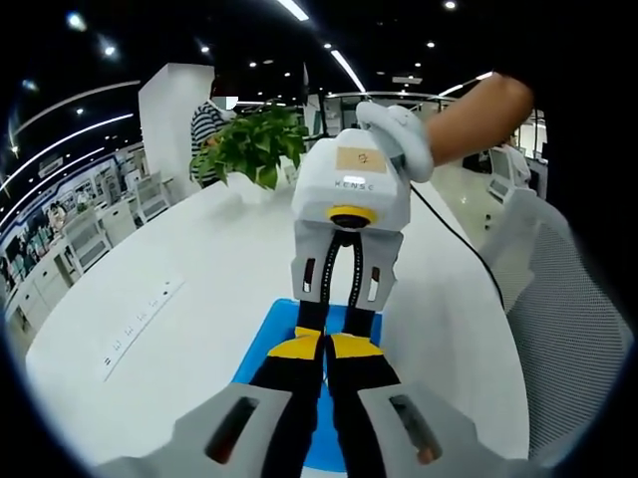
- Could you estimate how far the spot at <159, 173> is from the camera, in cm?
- ~196.8 cm
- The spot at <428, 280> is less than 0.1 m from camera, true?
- No
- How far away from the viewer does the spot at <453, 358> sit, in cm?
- ~18.6 cm
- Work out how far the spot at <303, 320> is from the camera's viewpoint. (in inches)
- ~6.2 in
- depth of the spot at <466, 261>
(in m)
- ~0.332 m
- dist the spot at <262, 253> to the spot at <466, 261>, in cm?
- ~40.5 cm
